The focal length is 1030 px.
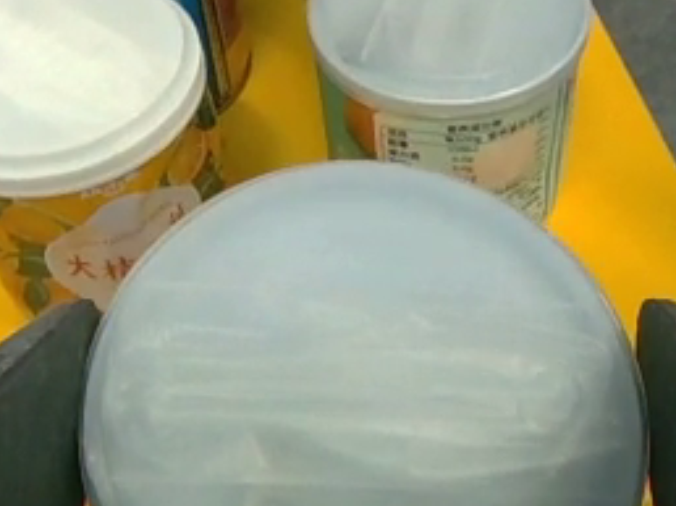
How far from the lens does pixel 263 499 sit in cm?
12.7

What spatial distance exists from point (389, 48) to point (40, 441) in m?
0.136

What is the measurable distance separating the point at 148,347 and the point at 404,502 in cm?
3.8

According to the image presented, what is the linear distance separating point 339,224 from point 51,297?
0.132 metres

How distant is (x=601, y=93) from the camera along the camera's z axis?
31.2cm

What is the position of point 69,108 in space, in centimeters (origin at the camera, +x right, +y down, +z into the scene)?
(-5.7, -3.1, 22.0)

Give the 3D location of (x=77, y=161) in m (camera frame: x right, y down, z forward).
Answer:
(-0.054, -0.019, 0.215)

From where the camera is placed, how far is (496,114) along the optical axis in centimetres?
22.6

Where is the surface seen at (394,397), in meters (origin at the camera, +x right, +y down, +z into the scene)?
(0.007, 0.018, 0.133)

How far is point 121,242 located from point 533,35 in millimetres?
105

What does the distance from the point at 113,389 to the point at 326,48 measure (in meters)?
0.122

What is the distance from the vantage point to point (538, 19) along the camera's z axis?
0.233 metres

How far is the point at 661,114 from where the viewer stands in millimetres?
769

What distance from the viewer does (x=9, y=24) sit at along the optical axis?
23.8 centimetres

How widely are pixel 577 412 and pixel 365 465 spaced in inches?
1.11

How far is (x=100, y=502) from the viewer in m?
0.129

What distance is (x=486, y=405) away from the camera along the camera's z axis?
132 mm

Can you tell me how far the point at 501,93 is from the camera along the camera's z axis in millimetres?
222
